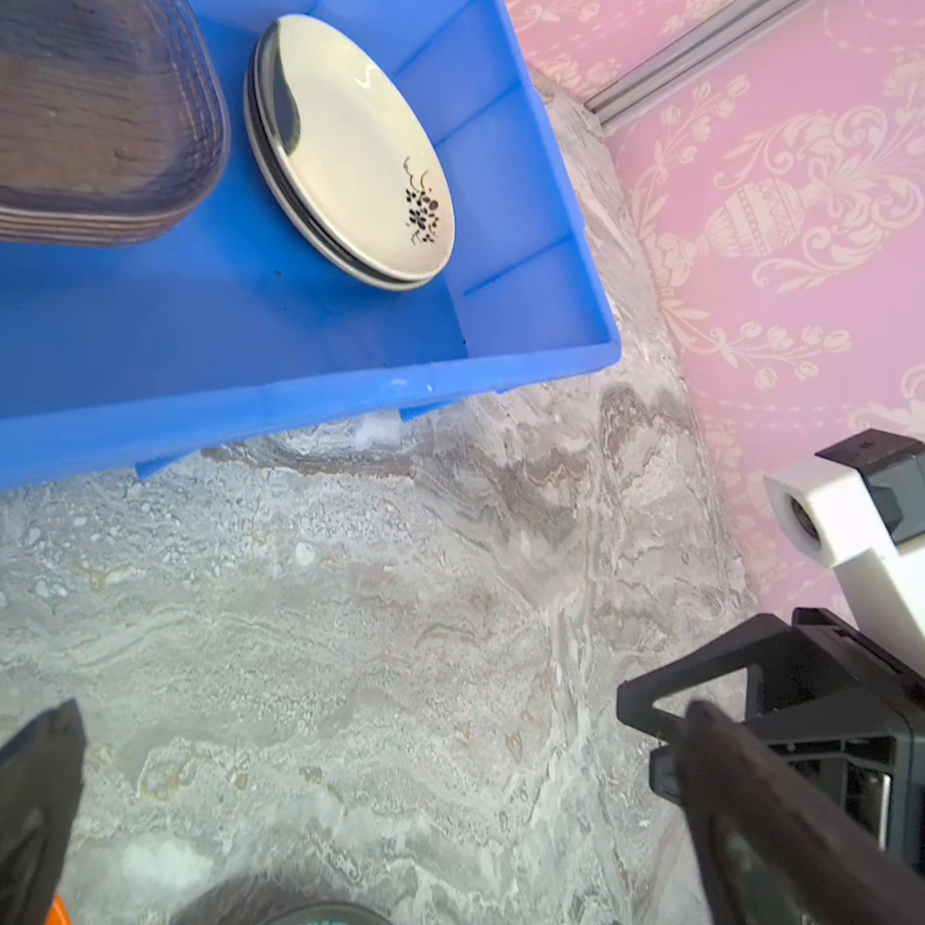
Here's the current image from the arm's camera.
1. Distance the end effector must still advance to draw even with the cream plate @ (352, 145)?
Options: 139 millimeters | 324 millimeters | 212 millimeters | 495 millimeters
324 millimeters
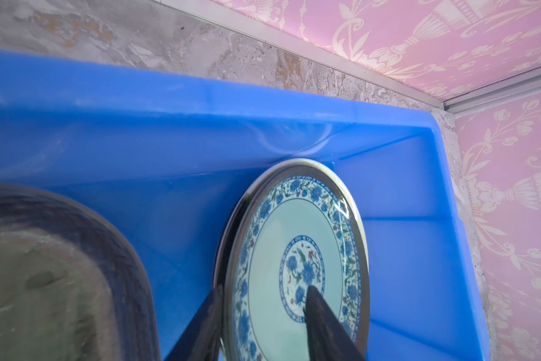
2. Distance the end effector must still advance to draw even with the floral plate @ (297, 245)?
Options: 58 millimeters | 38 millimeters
58 millimeters
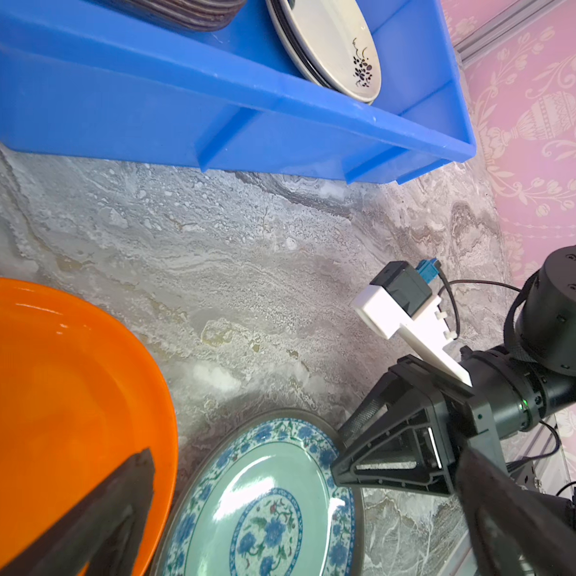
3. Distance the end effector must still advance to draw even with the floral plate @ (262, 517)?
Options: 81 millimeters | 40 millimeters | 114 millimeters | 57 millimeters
57 millimeters
